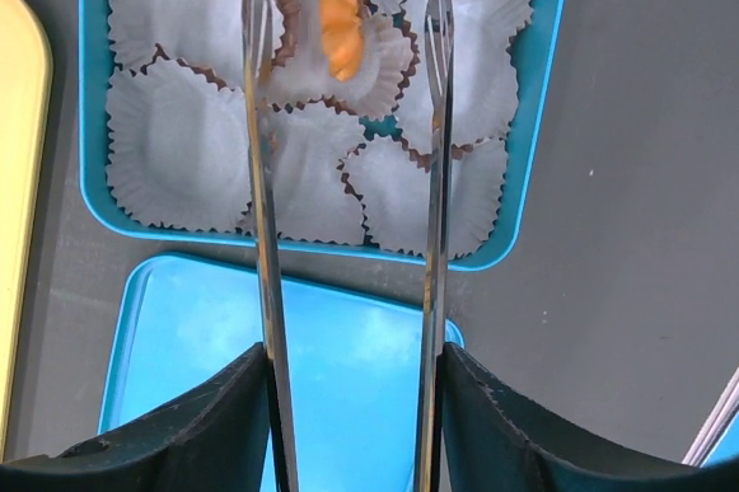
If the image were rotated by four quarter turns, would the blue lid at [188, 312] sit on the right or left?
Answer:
Left.
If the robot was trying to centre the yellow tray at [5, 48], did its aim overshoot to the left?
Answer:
No.
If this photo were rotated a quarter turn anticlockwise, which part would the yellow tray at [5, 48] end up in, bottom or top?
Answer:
Bottom.
